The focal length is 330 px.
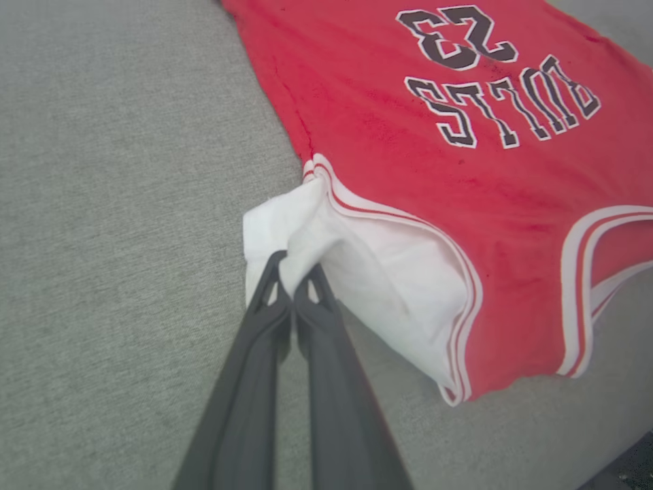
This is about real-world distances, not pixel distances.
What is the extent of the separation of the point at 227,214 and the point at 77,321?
0.291ft

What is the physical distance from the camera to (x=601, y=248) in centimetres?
20.6

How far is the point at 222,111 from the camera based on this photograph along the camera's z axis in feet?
0.69

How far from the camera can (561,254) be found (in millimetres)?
198

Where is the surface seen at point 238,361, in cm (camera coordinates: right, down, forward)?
(-1.8, 2.3, 6.6)

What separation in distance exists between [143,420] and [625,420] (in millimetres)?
257

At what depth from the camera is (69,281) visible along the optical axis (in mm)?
155

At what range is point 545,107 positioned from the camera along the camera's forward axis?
257 millimetres

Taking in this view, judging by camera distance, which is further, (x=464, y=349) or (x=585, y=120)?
(x=585, y=120)

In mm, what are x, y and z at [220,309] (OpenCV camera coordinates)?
(-53, 32, 164)

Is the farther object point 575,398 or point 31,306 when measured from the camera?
point 575,398

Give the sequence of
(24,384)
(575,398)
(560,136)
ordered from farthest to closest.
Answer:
(560,136) → (575,398) → (24,384)

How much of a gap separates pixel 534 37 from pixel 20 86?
0.42 meters

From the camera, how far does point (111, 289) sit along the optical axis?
15.8 centimetres

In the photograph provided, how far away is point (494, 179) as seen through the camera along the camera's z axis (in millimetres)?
217

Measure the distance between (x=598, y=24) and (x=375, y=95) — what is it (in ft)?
1.01

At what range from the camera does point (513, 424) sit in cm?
17.5

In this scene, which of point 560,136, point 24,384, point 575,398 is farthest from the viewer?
point 560,136

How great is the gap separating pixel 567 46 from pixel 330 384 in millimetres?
388

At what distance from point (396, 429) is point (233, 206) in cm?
14.3

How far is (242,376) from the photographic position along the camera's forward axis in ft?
0.21

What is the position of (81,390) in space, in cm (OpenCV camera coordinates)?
(-10.9, 6.6, 14.2)

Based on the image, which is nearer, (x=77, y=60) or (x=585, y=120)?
(x=77, y=60)
